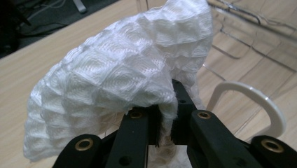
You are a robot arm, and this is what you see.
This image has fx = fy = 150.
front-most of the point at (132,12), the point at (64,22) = The point at (132,12)
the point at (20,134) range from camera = 21 centimeters
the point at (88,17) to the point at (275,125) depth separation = 16 centimeters
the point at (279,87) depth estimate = 19 centimeters
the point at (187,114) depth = 8 centimeters
